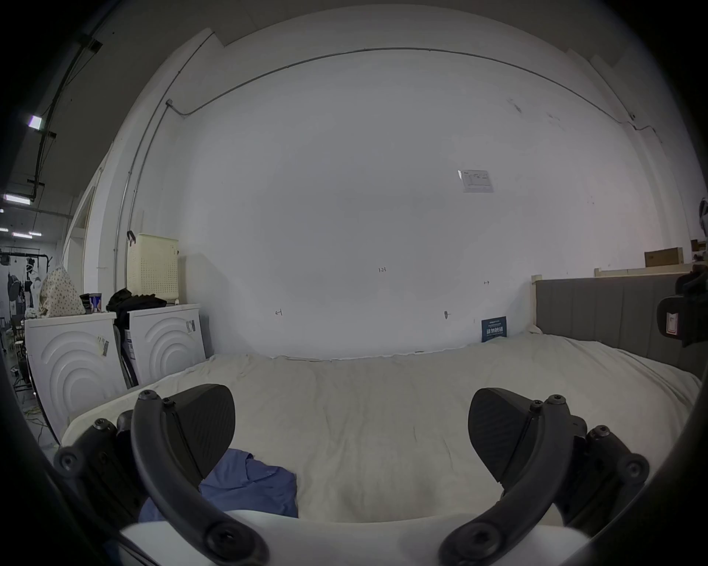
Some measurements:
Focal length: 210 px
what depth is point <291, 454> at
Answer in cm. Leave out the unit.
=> 35.3
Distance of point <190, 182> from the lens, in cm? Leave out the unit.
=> 136.3
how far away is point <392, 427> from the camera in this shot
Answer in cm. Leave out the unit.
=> 44.2
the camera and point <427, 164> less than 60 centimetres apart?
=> no
